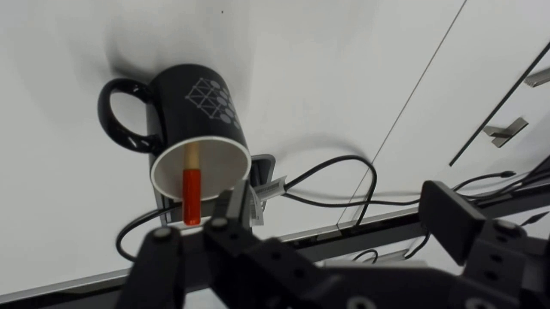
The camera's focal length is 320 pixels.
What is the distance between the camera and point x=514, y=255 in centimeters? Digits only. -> 9.5
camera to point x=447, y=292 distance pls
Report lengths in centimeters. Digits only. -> 8.8
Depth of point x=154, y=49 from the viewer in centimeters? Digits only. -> 27.2
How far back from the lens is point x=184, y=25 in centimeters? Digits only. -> 26.4
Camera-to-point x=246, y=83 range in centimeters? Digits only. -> 32.7
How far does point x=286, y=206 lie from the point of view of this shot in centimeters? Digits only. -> 55.0
